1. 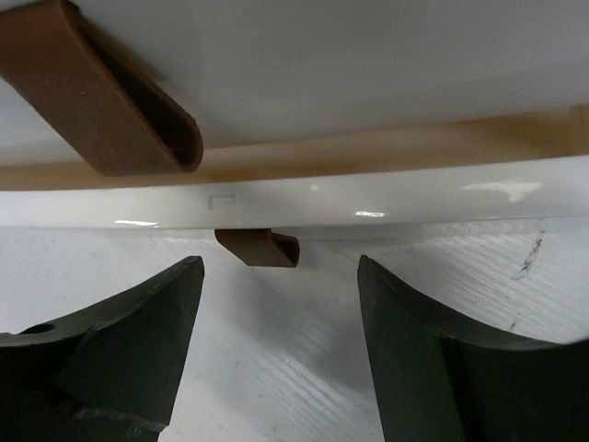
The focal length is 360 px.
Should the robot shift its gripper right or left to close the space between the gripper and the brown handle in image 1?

left

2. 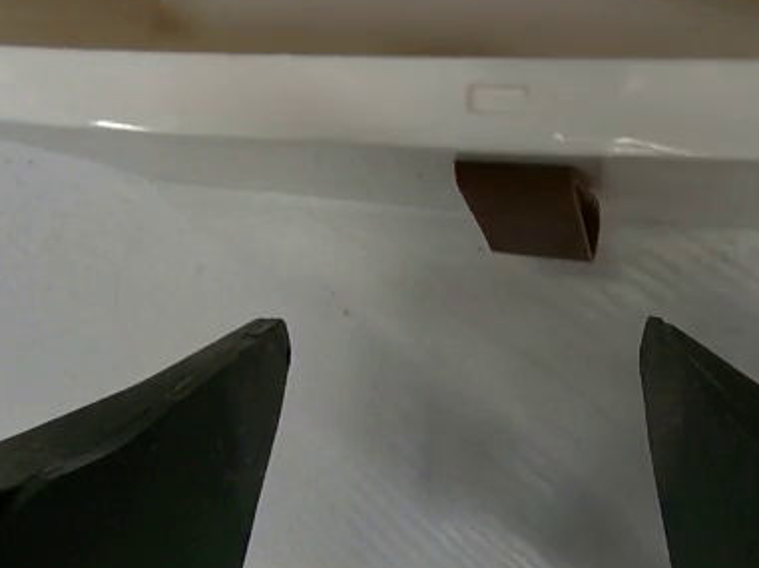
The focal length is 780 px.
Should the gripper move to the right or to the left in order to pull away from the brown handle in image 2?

left

